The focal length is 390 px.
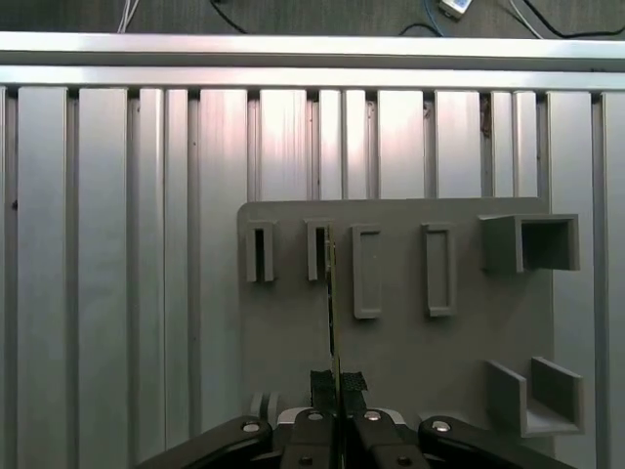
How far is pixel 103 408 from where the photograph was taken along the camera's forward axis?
250 millimetres

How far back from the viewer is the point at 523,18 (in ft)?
3.72

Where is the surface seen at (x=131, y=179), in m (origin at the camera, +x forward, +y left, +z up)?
(0.258, 0.120, 0.041)

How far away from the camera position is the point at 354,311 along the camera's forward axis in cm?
24.1

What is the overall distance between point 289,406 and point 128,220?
0.529ft

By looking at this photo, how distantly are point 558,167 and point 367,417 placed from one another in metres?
0.24

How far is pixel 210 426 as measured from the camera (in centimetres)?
25.3

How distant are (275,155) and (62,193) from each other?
0.14 meters

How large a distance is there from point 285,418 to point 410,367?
0.16 metres

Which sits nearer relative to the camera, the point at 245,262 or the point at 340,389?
the point at 340,389

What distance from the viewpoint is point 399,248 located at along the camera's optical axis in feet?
0.82

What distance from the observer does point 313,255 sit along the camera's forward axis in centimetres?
23.5

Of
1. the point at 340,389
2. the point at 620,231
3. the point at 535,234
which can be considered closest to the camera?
the point at 340,389

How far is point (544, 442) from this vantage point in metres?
0.26

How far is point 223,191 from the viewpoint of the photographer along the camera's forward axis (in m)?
0.26

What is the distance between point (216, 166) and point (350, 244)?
0.10m

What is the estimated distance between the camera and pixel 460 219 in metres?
0.26

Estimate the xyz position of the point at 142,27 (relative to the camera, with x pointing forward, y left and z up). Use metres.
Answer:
(1.093, 0.482, 0.607)

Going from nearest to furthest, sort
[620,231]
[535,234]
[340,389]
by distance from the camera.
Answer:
[340,389] < [535,234] < [620,231]

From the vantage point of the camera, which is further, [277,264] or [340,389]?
[277,264]

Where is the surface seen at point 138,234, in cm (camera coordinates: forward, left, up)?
(25.6, 11.4, 0.3)

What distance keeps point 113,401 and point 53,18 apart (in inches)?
50.12

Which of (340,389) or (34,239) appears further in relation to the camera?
(34,239)
